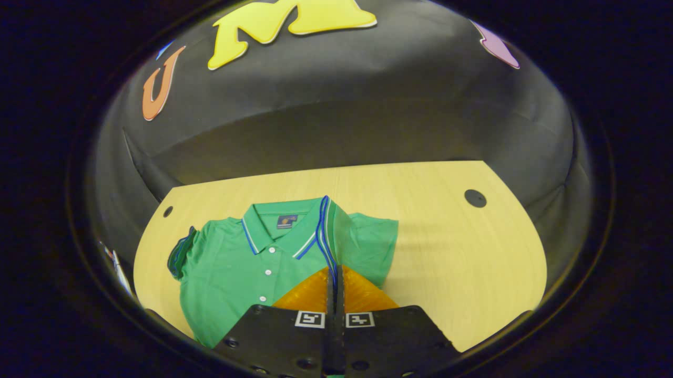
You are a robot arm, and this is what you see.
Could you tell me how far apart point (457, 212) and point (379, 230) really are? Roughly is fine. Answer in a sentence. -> Taking depth into account, point (457, 212) and point (379, 230) are 16 cm apart.
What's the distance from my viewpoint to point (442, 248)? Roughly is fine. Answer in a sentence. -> From the lens, point (442, 248) is about 20 cm away.
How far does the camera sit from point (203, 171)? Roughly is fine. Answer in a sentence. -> The distance from the camera to point (203, 171) is 39 cm.
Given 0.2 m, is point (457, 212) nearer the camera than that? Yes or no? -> no
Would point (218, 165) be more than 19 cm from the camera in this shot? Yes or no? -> yes
